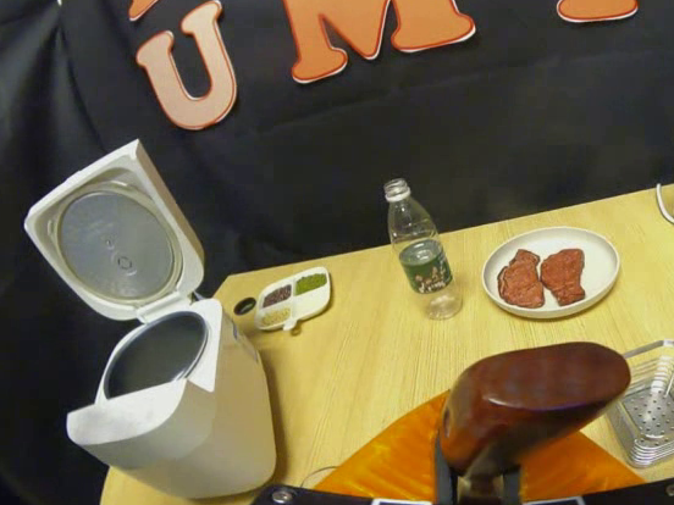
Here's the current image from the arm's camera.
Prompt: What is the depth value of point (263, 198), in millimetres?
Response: 948 millimetres.

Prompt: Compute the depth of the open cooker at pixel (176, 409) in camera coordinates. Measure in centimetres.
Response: 31 centimetres.

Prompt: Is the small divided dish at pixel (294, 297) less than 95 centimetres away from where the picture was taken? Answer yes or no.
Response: Yes.

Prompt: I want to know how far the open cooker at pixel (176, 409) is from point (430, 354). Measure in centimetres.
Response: 33 centimetres.

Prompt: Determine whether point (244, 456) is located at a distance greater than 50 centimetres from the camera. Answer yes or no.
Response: No.

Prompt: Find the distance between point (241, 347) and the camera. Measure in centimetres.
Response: 51 centimetres.

